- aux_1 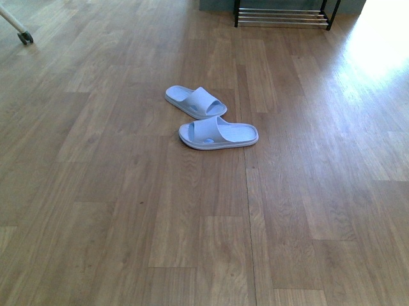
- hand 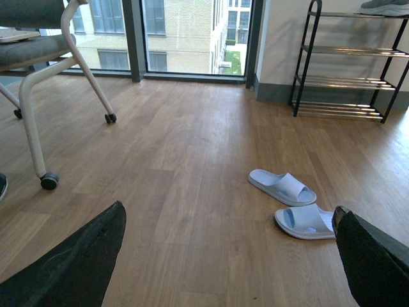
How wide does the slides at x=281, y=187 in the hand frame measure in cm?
roughly 9.6 cm
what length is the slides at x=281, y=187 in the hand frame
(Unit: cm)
roughly 22.5 cm
